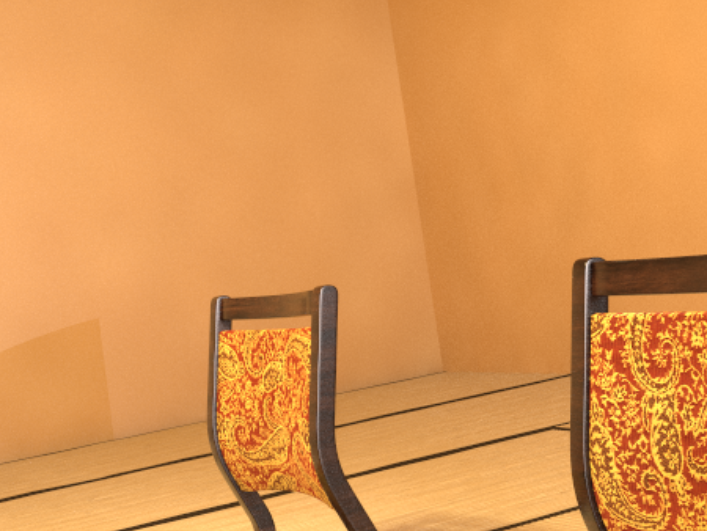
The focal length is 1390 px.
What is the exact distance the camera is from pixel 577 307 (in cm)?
163

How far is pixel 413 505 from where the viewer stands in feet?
10.5

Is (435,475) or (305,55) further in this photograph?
(305,55)

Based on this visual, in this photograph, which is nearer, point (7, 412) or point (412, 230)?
point (7, 412)

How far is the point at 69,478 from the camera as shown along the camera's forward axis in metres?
4.54

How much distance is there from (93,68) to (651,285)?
4.26 m

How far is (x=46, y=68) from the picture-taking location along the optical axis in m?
5.40

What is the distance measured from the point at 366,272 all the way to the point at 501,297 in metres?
0.66

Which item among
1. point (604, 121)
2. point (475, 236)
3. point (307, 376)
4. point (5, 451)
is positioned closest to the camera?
point (307, 376)

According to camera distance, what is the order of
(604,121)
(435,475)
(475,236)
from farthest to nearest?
(475,236) > (604,121) > (435,475)

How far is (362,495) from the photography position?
3400 mm

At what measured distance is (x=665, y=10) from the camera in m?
4.53

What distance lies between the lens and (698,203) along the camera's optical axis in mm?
4529

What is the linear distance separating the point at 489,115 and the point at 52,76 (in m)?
1.72

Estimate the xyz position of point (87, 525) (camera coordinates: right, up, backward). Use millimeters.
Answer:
(-677, -660, -3601)

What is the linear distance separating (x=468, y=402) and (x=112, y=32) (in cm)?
206

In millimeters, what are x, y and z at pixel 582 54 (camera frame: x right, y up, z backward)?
(821, 759, -4953)

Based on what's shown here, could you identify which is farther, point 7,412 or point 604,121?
point 7,412

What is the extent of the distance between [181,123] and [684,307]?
2.18 m

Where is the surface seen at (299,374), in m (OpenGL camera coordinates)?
(-0.09, -0.18, -2.31)

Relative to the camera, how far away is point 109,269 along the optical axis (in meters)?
5.48

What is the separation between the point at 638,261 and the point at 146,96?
4.25 metres

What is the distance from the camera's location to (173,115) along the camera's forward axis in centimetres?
563
